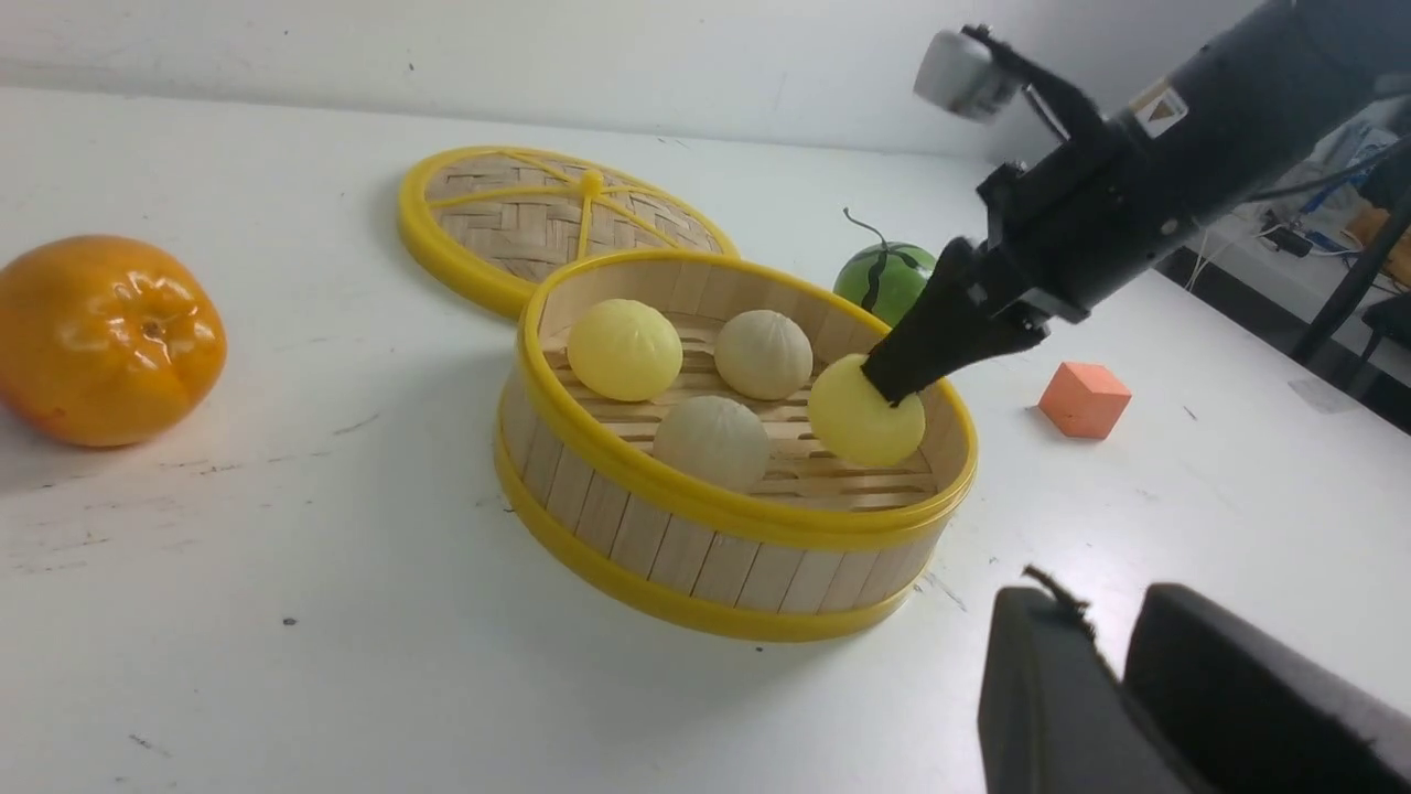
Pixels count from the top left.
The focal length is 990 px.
**Question:** In a mirrored, selfie-style preview of this shot, which way from the yellow bun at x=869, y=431 is the woven lid: left or right?
**Answer:** right

**Question:** To make the yellow bun's bounding box enclose the woven lid as well, do you extend it on the right or left side?
**Answer:** left

